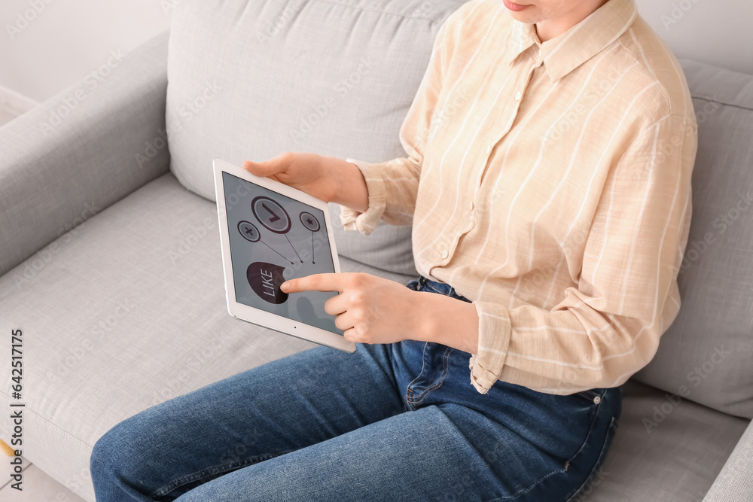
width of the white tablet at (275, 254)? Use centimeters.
14.9 centimeters.
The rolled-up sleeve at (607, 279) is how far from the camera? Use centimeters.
121.2 centimeters.
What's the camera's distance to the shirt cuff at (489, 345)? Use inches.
48.6 inches.
